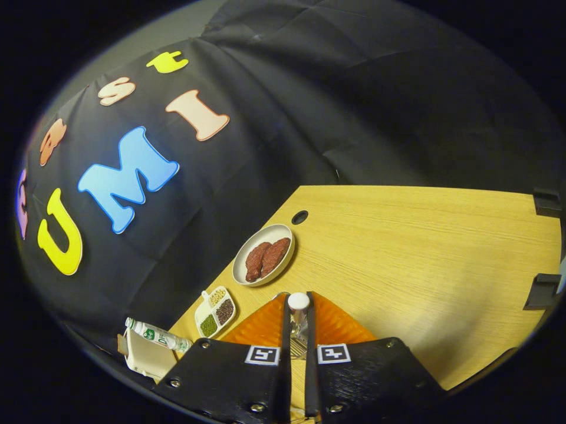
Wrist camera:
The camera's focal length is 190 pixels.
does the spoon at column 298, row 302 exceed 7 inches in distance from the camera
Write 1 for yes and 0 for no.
0
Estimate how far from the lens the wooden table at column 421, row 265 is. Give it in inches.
8.6
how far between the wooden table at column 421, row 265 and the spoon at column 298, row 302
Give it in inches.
8.5
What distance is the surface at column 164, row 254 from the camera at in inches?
23.0
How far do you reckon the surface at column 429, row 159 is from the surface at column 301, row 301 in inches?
25.9
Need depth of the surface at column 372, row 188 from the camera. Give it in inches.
17.5
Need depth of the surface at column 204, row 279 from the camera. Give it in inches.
25.5
